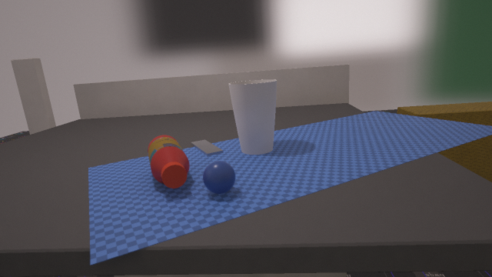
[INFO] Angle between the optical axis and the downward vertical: 76 deg
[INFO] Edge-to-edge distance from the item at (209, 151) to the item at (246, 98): 32mm
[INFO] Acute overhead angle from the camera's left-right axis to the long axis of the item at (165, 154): 70 deg
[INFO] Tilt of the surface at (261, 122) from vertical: 7 deg
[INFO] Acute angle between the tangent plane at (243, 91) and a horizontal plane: 85 deg
